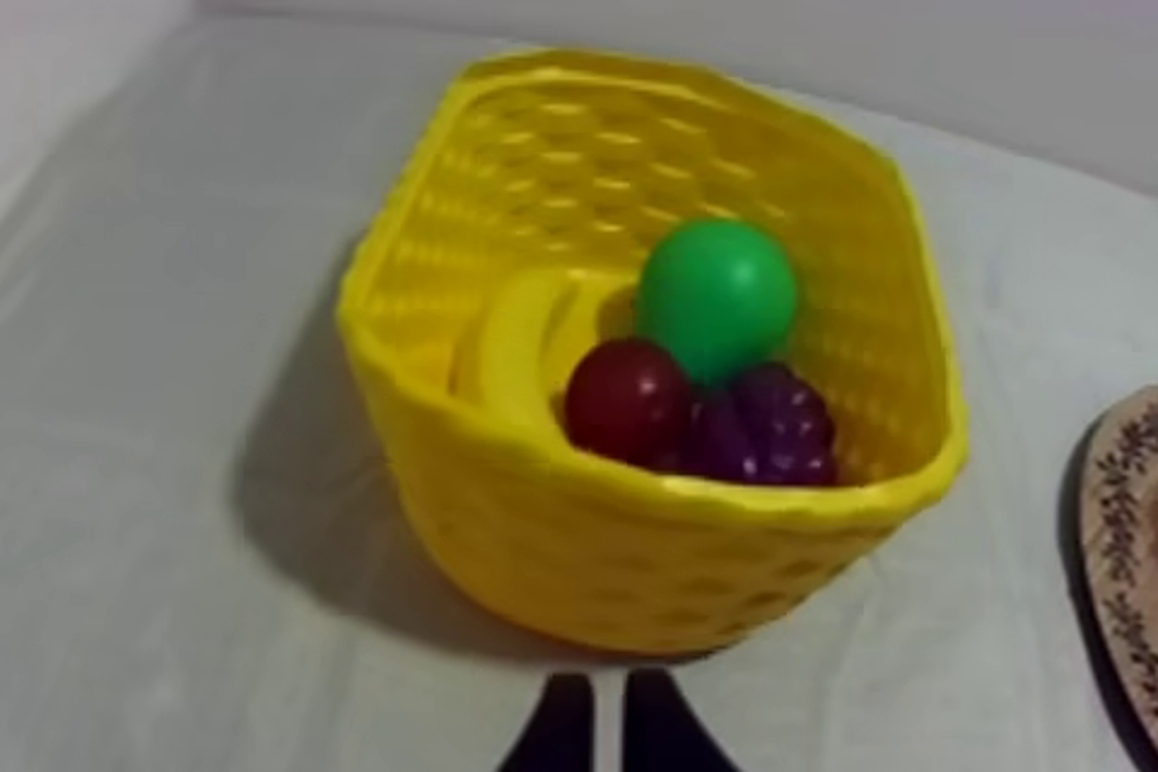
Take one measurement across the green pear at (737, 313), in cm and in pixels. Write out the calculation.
Actual span ≈ 6.5 cm
Endpoints: (657, 244), (781, 351)
Span in the image = √((781 - 657)² + (351 - 244)²) = 164 px
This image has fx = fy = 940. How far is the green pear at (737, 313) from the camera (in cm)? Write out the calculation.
Distance = focal length × actual span / span in the image = 940 × 6.5 / 164 = 37.3 cm
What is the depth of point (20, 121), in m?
0.436
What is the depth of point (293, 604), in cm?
30.5
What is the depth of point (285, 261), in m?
0.424
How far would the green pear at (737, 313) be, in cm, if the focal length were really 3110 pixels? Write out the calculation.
Distance = focal length × actual span / span in the image = 3110 × 6.5 / 164 = 123.3 cm
